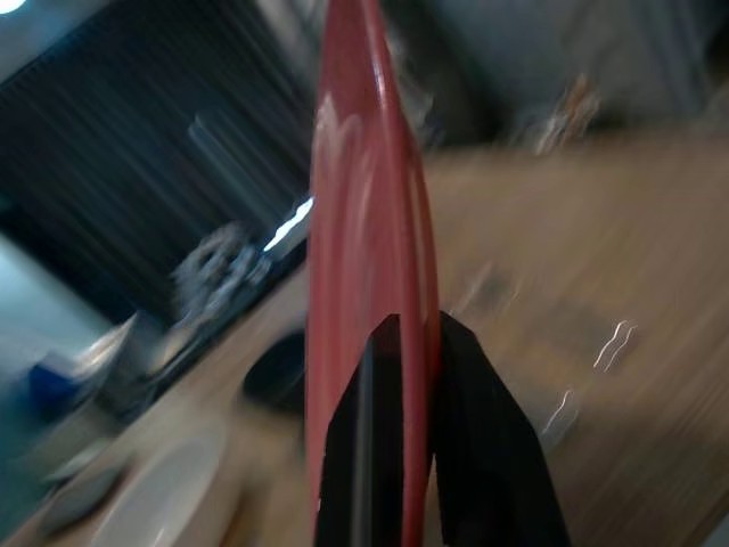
Looking at the spot at (713, 305) and the spot at (491, 262), the one further back is the spot at (491, 262).
A string stretched from the spot at (713, 305) to the spot at (441, 339) would measure twenty-six centimetres.
The range from the camera to the spot at (203, 498) is thirty-five centimetres.
Out of the spot at (542, 345) and the spot at (441, 339), closest to the camera is the spot at (441, 339).
The camera is separated from the spot at (414, 328) by seven centimetres.
The spot at (598, 309) has a depth from the camera of thirty-two centimetres.
Measured in 3D, the distance from the spot at (542, 345) to the spot at (491, 262) is sixteen centimetres.
